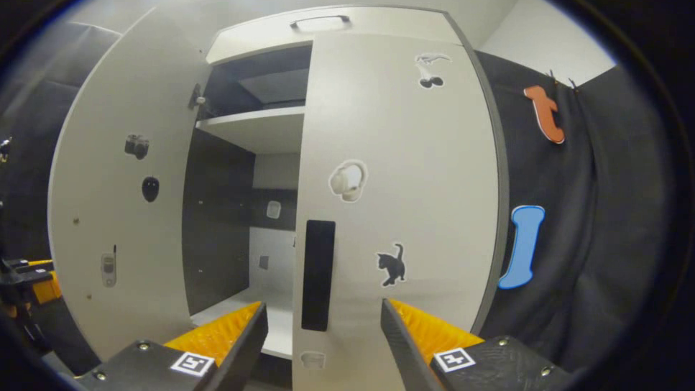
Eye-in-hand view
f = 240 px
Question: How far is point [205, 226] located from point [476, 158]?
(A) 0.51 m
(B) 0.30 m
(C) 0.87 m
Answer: A

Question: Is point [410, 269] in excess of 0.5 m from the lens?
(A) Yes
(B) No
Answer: B

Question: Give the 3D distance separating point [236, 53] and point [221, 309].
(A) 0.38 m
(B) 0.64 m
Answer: B

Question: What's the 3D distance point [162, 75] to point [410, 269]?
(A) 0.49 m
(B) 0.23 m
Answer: A

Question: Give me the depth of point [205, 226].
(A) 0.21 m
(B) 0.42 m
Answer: B

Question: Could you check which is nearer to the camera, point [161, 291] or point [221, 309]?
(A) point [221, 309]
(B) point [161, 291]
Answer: B

